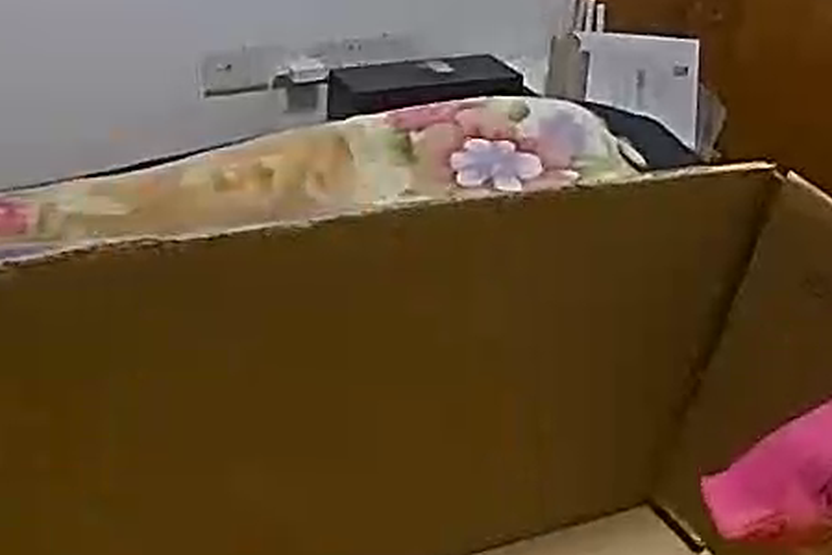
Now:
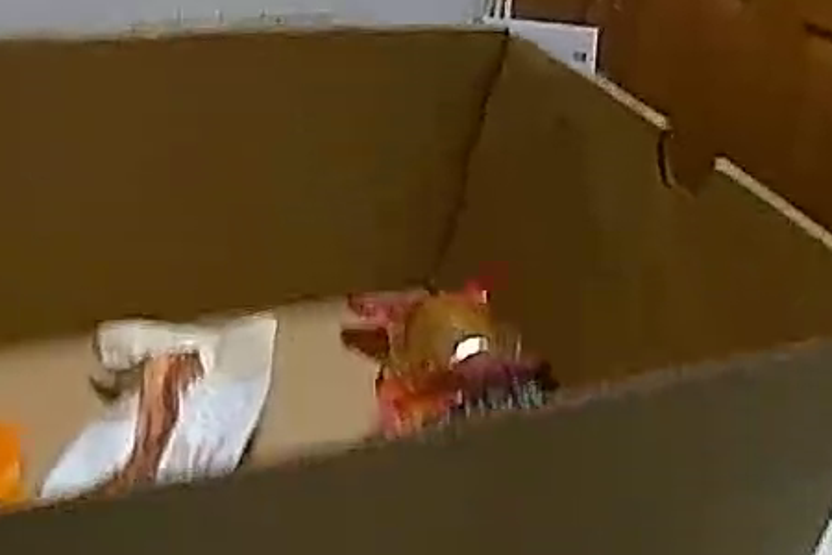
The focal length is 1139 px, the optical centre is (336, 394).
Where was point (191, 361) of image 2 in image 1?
out of view
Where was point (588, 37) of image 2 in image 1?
[690, 51]
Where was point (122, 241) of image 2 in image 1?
[261, 507]
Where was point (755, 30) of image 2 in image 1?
out of view
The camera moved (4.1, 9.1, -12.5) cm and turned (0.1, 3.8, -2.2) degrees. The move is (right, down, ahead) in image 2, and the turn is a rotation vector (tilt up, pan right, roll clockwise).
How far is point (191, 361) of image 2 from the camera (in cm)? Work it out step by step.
In image 1: out of view, so can't triangulate
Depth by eye ≈ 40.9 cm
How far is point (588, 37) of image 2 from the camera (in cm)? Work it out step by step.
In image 1: (690, 51)
Lens distortion: too large to triangulate
Depth by eye ≈ 204.1 cm
